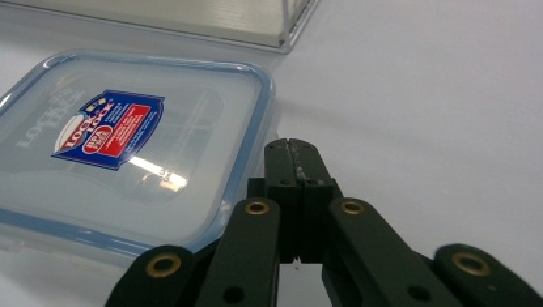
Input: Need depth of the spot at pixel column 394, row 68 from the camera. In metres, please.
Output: That's 0.184 m.
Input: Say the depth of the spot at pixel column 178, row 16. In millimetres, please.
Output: Around 228 mm.
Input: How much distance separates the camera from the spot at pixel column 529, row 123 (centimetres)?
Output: Close to 14.7 cm.
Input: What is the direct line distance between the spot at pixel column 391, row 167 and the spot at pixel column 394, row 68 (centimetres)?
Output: 7.8 cm
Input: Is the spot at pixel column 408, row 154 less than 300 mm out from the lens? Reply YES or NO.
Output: YES.
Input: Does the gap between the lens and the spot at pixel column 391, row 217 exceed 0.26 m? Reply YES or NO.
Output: NO.
